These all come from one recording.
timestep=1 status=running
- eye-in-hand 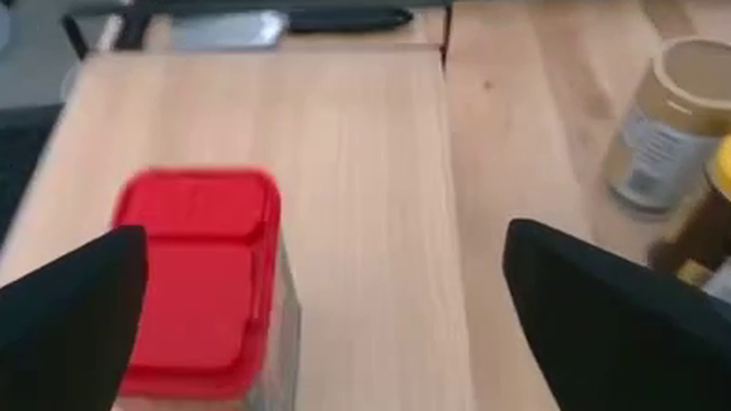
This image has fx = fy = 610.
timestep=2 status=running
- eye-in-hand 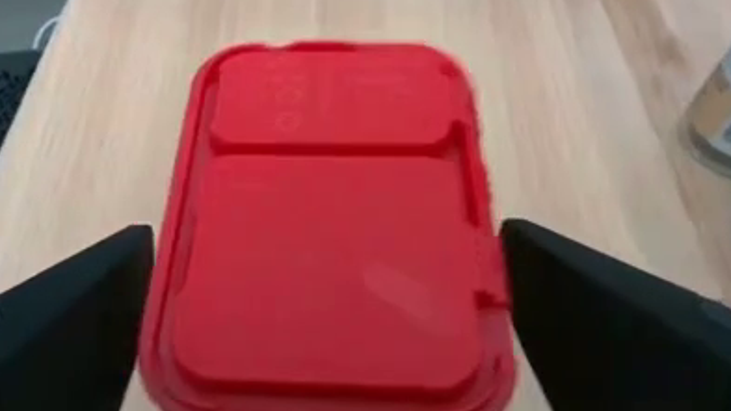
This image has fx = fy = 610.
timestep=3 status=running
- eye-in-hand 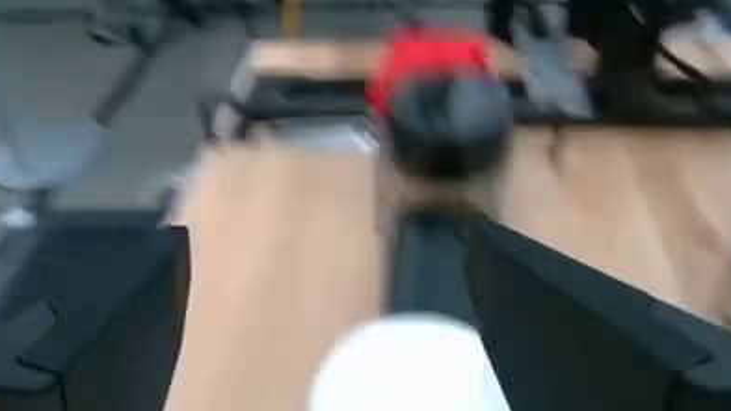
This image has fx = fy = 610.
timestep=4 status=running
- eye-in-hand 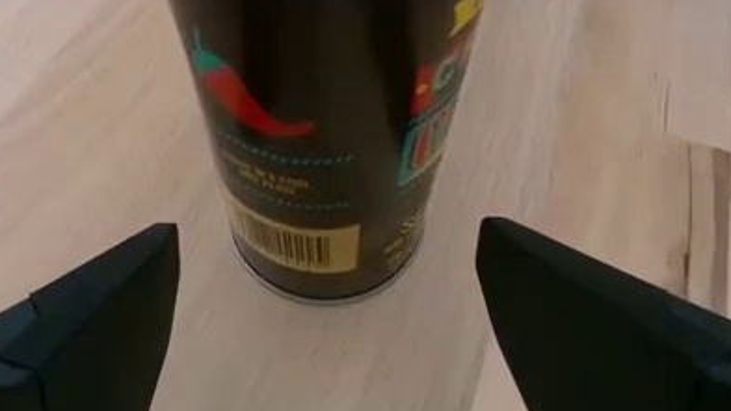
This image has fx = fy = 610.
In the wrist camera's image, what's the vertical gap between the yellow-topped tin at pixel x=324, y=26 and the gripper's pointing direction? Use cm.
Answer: 4.3 centimeters up
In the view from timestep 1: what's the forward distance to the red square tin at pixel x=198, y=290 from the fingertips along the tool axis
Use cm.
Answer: 3.4 centimeters
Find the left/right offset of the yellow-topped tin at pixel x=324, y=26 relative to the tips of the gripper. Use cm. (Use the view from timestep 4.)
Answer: 0.4 centimeters to the left
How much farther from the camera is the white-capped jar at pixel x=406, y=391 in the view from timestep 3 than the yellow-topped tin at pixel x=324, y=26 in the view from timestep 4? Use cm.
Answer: 4.4 centimeters
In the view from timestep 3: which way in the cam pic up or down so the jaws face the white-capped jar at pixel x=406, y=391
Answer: down
